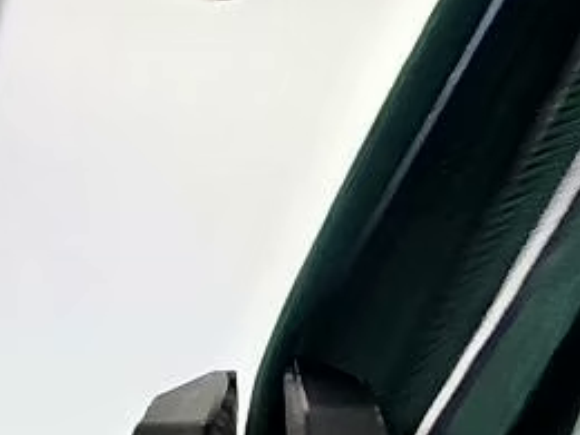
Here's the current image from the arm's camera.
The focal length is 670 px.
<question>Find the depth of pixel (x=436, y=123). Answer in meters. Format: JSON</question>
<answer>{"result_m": 0.104}</answer>
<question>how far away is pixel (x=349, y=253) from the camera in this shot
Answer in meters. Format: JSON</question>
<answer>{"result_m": 0.098}</answer>
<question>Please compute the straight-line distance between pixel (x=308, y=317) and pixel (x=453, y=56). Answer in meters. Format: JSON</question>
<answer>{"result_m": 0.041}</answer>
